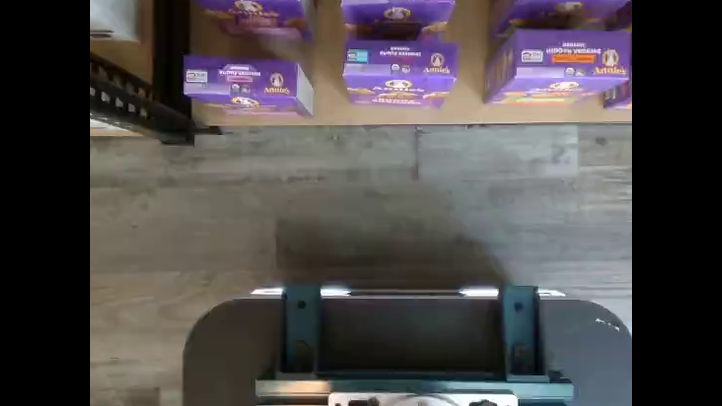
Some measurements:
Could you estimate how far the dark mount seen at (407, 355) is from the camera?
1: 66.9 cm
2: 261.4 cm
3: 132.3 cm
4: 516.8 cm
1
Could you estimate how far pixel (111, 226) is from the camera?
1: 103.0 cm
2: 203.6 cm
1
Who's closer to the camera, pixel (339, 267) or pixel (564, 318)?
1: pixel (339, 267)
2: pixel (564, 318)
2
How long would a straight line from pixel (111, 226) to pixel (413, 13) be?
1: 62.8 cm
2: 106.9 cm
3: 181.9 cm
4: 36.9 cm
1
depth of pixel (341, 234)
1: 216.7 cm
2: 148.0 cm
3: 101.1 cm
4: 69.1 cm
3
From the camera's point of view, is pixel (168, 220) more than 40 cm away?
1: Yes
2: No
1
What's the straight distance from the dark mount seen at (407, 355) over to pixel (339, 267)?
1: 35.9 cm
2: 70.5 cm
1
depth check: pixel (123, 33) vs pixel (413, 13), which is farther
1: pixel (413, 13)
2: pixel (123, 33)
2
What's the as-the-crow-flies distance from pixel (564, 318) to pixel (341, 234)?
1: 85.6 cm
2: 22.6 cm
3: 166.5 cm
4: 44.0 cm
4
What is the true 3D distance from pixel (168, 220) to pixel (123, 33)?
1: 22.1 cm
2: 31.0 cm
2
